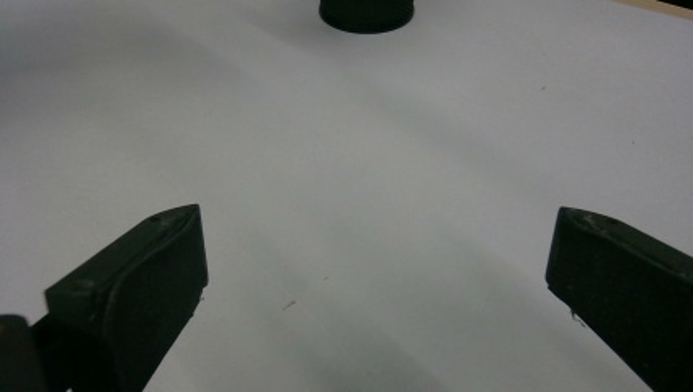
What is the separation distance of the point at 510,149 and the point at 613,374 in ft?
0.39

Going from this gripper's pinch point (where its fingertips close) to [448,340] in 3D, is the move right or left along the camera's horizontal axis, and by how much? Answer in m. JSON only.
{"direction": "right", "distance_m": 0.032}

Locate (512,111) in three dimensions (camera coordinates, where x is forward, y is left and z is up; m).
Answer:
(0.223, -0.105, 0.053)

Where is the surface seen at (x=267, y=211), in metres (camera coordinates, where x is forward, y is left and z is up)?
(0.179, 0.040, -0.008)

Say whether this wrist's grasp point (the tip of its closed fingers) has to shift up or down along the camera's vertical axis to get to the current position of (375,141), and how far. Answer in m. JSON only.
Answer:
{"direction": "up", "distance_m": 0.038}

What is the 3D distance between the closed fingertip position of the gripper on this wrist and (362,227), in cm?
6.1

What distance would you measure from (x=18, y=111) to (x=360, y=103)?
0.22 m

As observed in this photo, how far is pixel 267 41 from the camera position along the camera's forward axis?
0.922ft

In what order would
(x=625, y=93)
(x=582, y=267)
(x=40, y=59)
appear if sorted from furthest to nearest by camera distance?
1. (x=40, y=59)
2. (x=625, y=93)
3. (x=582, y=267)

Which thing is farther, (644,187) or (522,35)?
(522,35)

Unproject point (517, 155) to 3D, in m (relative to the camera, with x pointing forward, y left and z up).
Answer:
(0.200, -0.097, 0.022)

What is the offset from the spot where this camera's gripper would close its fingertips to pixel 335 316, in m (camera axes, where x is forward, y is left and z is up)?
(0.034, 0.013, -0.043)

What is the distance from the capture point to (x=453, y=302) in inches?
5.86

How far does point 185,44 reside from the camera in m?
0.28

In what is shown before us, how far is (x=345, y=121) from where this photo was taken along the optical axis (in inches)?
8.68

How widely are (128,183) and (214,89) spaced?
89 millimetres

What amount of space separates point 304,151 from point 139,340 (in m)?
0.15

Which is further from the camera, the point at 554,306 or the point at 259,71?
the point at 259,71

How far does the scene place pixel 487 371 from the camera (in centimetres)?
13.2

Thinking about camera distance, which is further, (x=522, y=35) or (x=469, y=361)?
(x=522, y=35)

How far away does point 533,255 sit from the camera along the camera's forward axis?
16.2 centimetres

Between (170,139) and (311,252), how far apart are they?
0.387ft

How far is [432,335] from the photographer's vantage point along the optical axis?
14.1 cm

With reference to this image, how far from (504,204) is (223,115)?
0.17 metres

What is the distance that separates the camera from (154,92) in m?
0.24

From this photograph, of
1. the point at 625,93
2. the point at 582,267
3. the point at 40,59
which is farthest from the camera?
the point at 40,59

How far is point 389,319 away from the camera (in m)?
0.14
